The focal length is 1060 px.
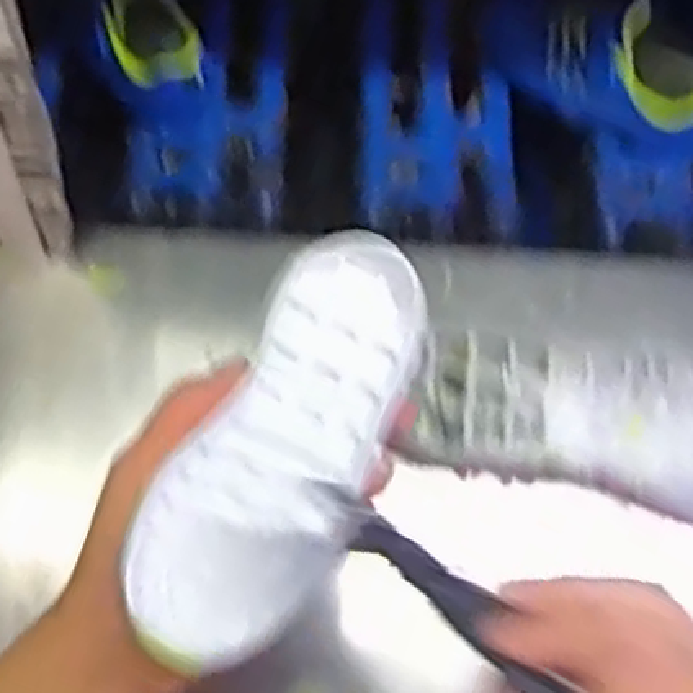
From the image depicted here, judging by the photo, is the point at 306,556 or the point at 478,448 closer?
the point at 306,556

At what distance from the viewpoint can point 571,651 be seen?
0.968 feet

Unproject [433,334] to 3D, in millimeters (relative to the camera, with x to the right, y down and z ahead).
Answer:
(44, -7, 548)

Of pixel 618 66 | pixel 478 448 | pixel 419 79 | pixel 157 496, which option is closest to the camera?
pixel 157 496

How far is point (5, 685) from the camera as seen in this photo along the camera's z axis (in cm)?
38.7

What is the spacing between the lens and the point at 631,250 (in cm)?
62.8

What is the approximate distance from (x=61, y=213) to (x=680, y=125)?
347 millimetres

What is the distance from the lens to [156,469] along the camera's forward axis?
0.38 meters

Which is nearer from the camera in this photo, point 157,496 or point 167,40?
point 157,496

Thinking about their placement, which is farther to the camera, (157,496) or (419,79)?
(419,79)

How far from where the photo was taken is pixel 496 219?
62.4cm

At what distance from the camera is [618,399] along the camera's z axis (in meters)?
0.55

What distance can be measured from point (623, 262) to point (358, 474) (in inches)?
11.58

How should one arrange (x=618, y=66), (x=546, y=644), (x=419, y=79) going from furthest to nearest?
(x=419, y=79), (x=618, y=66), (x=546, y=644)

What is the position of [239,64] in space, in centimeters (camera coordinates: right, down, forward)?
(-6.6, -17.6, 64.3)

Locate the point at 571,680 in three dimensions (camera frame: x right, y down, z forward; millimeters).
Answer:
(59, 87, 295)

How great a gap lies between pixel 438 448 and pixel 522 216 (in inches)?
6.56

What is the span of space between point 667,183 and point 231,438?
360mm

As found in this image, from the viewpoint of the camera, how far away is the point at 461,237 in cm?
62.5

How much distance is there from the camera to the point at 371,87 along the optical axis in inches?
25.83

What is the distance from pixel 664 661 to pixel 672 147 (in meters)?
0.41

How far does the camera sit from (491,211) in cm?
62.5

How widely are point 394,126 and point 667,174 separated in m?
0.16
